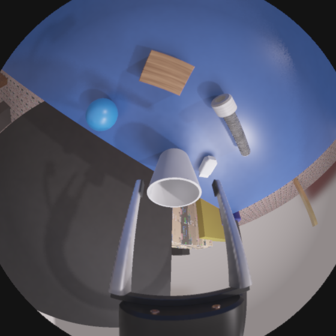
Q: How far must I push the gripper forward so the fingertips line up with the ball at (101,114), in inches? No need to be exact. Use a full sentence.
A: The forward distance from the fingertips along the gripper's axis to the ball at (101,114) is 2 inches.
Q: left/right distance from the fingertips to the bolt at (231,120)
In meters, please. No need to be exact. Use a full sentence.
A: Centering the tool tip on the bolt at (231,120) calls for a sideways translation of 0.07 meters right.
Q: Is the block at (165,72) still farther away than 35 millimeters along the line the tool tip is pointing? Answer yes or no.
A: yes
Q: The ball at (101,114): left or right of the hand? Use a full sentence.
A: From the hand's current position, the ball at (101,114) is to the left.
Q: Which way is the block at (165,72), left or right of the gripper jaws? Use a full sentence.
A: Aligning the TCP with the block at (165,72) requires a shift to the left.
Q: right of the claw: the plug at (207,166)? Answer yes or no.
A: yes
